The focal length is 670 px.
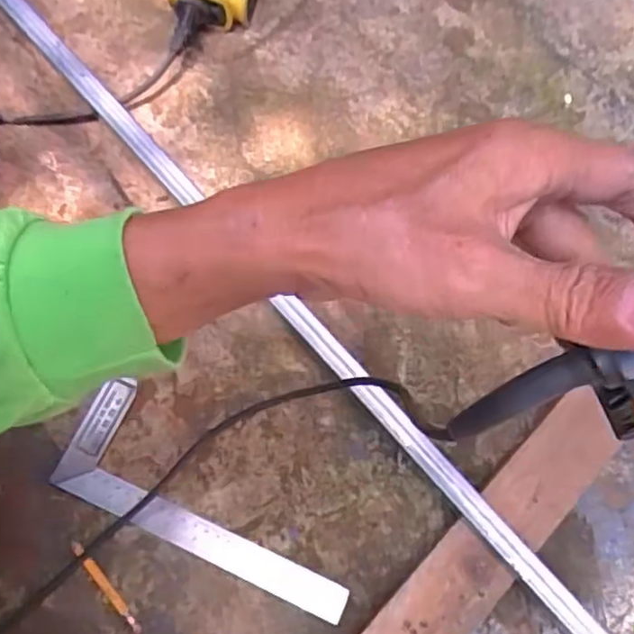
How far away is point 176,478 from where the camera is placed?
534mm

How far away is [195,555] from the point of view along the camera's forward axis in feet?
1.714

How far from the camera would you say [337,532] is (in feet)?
1.755

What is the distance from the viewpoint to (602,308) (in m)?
0.192

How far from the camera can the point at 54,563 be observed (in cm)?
50.9

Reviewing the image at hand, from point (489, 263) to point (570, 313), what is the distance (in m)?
0.027

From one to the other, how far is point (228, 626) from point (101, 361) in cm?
34.0

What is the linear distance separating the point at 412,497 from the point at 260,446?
13.1 centimetres

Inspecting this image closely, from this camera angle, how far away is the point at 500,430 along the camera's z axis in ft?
1.887

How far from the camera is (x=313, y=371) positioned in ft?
1.877

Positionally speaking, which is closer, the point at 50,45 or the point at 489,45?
the point at 50,45

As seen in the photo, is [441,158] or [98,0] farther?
[98,0]

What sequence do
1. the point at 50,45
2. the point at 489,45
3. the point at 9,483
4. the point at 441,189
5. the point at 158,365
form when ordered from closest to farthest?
1. the point at 441,189
2. the point at 158,365
3. the point at 9,483
4. the point at 50,45
5. the point at 489,45

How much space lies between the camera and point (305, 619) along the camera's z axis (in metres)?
0.512

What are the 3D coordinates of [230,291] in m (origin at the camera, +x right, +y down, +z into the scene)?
(-0.031, -0.009, 0.236)

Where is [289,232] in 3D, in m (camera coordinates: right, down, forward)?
(-0.009, -0.026, 0.212)

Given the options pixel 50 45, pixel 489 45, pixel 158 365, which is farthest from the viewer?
pixel 489 45

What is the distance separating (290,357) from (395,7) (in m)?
0.393

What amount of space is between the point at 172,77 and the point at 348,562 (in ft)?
1.561

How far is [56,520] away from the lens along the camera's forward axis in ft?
1.704

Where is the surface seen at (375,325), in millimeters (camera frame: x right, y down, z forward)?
(52, 8, 600)

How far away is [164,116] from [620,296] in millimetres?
544

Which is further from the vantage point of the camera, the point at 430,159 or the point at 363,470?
the point at 363,470
